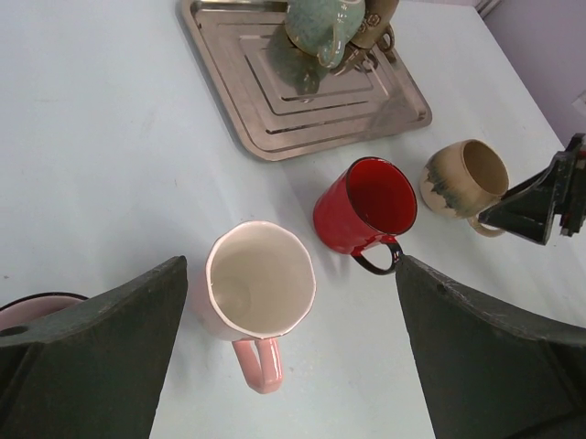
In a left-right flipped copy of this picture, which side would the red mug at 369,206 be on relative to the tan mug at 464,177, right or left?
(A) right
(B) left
A

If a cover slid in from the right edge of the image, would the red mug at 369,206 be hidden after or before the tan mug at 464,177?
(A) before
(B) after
B

